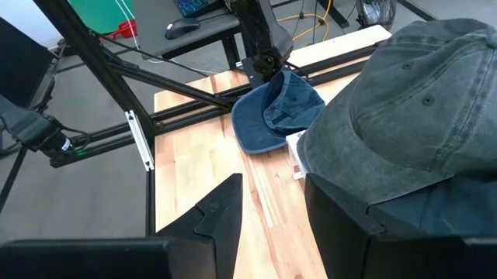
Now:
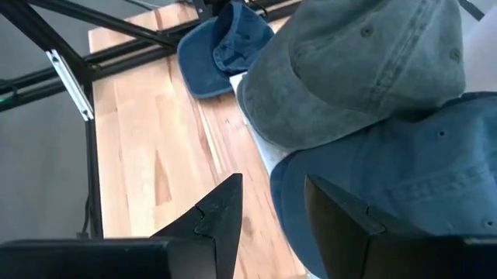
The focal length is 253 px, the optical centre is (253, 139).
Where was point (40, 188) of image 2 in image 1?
[82, 234]
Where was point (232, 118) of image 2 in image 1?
[282, 173]
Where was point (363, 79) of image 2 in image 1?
[429, 141]
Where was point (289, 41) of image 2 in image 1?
[349, 106]
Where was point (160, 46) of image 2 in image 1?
[215, 106]
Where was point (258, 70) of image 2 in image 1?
[319, 131]
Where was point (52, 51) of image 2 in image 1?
[130, 111]
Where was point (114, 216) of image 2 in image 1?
hidden
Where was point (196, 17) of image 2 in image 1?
[247, 82]
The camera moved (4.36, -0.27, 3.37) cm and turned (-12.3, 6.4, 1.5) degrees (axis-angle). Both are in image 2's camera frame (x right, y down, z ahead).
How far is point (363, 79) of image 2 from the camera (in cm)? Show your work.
Same point in image 1: (429, 141)
Lens distortion: small
Without the rotation = (429, 141) rotated by (12.3, -6.4, -1.5) degrees = (393, 84)
Parallax in x = 393 - 363 = 30 px
Pixels from centre = 393 - 253 = 140 px
Depth = (focal length × move right - pixels from centre × move ahead) / parallax = (253 × 4.36 - 140 × 3.37) / 30 = (1103.08 - 471.8) / 30 = 631.28 / 30 = 21.0 cm
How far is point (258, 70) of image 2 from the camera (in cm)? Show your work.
Same point in image 1: (319, 131)
Lens distortion: small
Without the rotation = (319, 131) rotated by (12.3, -6.4, -1.5) degrees = (290, 75)
Parallax in x = 290 - 258 = 32 px
Pixels from centre = 290 - 253 = 37 px
Depth = (focal length × move right - pixels from centre × move ahead) / parallax = (253 × 4.36 - 37 × 3.37) / 32 = (1103.08 - 124.69) / 32 = 978.39 / 32 = 30.6 cm
